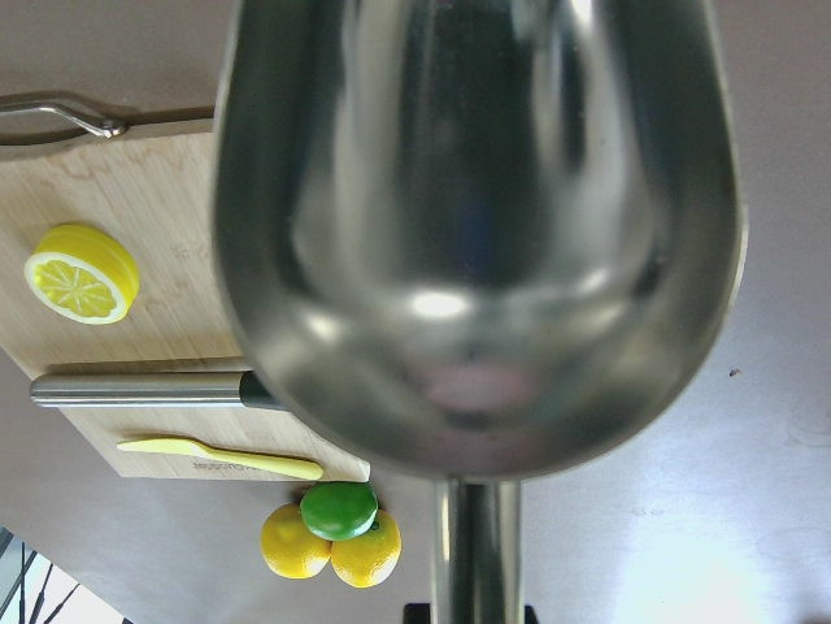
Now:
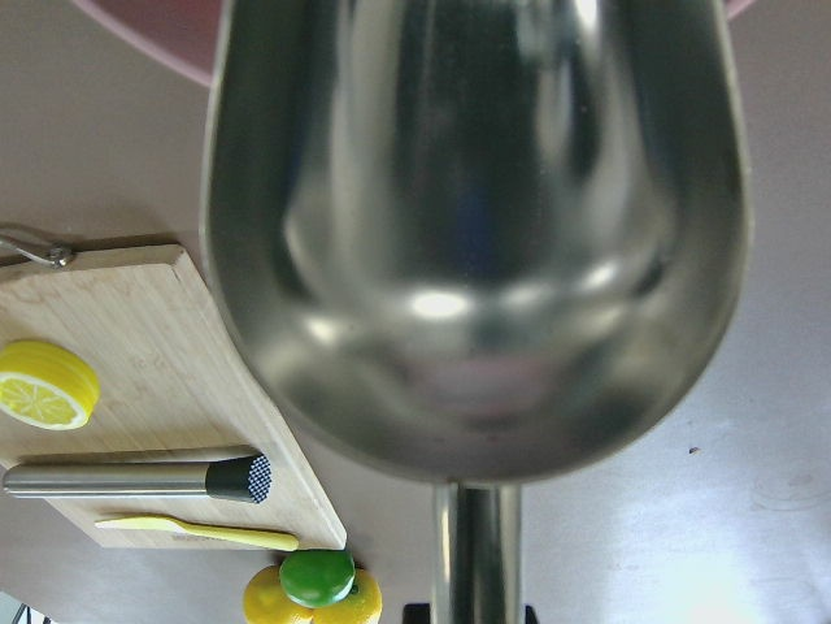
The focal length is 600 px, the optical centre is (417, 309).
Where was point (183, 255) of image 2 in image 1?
hidden
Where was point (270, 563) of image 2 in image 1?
[288, 501]
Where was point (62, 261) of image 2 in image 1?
[116, 132]
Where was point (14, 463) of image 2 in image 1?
[41, 372]
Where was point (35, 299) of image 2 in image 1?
[84, 174]
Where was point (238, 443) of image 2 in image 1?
hidden
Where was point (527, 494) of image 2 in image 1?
hidden
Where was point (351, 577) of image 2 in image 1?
[373, 511]
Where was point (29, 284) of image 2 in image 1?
[80, 155]
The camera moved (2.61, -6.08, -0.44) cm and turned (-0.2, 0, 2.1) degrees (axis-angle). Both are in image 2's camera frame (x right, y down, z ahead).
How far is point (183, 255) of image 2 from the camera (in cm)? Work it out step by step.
Same point in image 1: hidden, so can't triangulate
Depth by eye ≈ 30.3 cm
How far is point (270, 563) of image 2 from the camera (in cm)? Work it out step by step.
Same point in image 1: (288, 501)
Lens distortion: small
Corrected for the turn = (288, 501) rotated by (0.2, 0, -2.1) degrees = (295, 503)
Parallax in y = 503 − 563 = -60 px
Pixels from centre = 503 − 309 = 194 px
Depth = (focal length × move down − pixels from centre × move ahead) ÷ parallax = (600 × (-6.08) − 194 × (-0.44)) ÷ (-60) = (-3648 − (-85.36)) ÷ (-60) = -3562.64 ÷ (-60) = 59.4 cm
